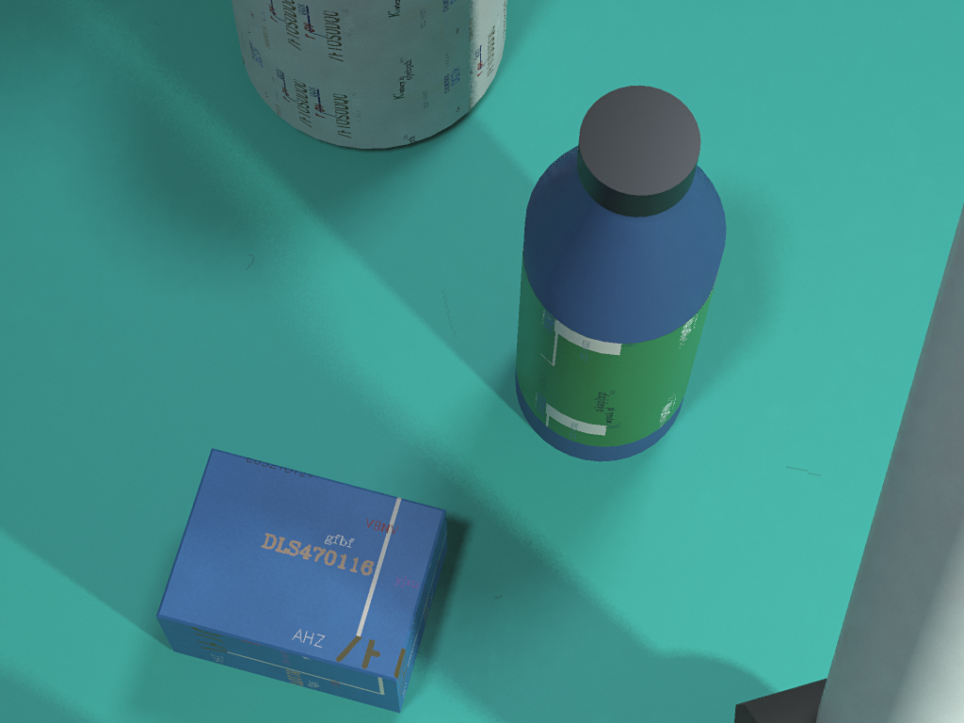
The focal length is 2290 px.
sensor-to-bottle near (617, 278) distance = 59.2 centimetres
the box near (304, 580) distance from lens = 65.6 centimetres
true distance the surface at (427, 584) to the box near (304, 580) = 3.7 centimetres
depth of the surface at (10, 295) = 73.4 centimetres
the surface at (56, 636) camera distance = 69.5 centimetres
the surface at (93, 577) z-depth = 70.2 centimetres
